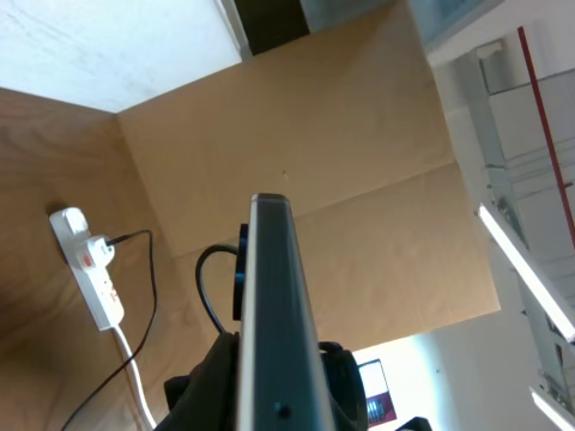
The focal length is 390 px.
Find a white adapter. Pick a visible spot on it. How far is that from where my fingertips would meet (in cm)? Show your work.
Where the fingertips would meet: pixel (255, 353), depth ~ 9.5 cm
White adapter: pixel (86, 252), depth ~ 59.3 cm
Ahead = object depth - fingertip depth = 59.3 - 9.5 = 49.8 cm
Right of the fingertips ~ -26.3 cm
Down from the fingertips ~ 2.2 cm
Straight-line distance = sqrt(ahead**2 + right**2 + down**2) = sqrt(49.8**2 + (-26.3)**2 + 2.2**2) = 56.4 cm
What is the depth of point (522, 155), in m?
2.669
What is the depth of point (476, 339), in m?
3.330
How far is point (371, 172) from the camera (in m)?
0.960
